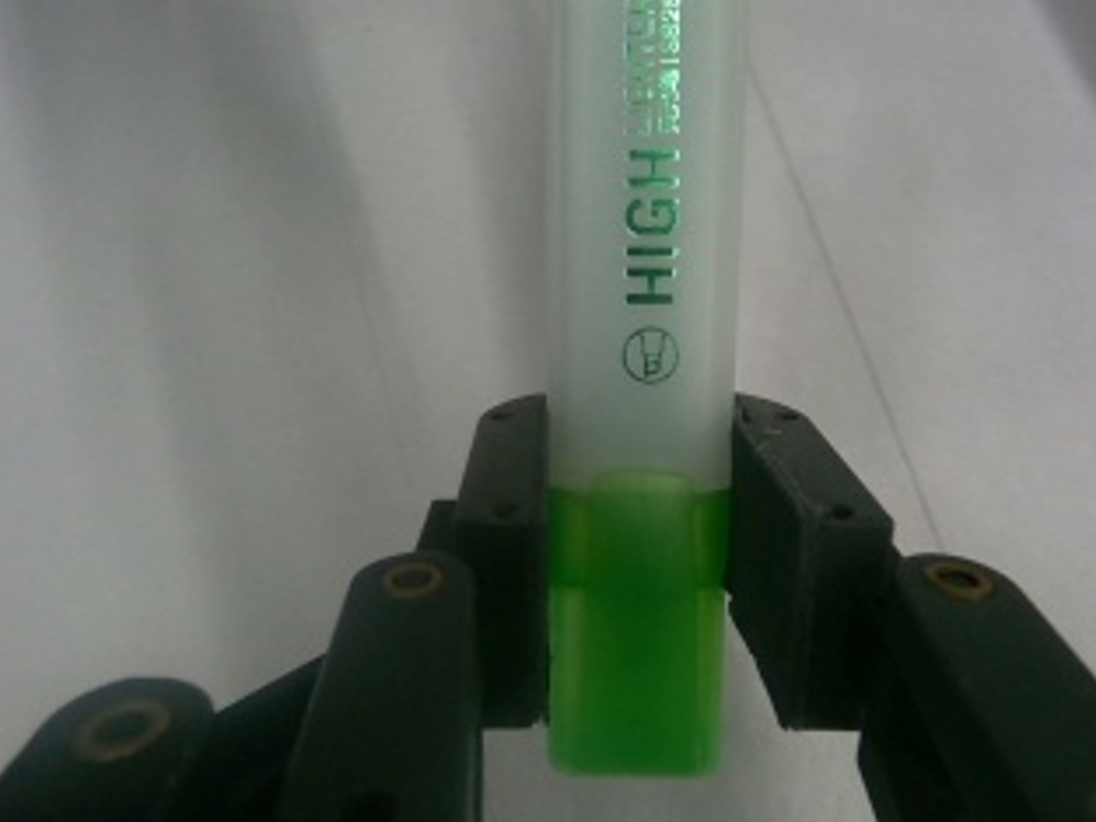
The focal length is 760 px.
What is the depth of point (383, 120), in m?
0.167
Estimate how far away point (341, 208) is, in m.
0.164
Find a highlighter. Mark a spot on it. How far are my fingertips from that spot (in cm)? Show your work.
Where the fingertips would meet: at (629, 460), depth: about 11.2 cm
Highlighter: at (649, 50), depth: about 7.8 cm
Ahead = object depth - fingertip depth = 7.8 - 11.2 = -3.4 cm
Right of the fingertips: about -0.1 cm
Down from the fingertips: about -4.4 cm
Straight-line distance = sqrt(ahead^2 + right^2 + down^2) = sqrt((-3.4)^2 + (-0.1)^2 + (-4.4)^2) = 5.6 cm
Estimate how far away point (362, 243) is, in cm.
16.2
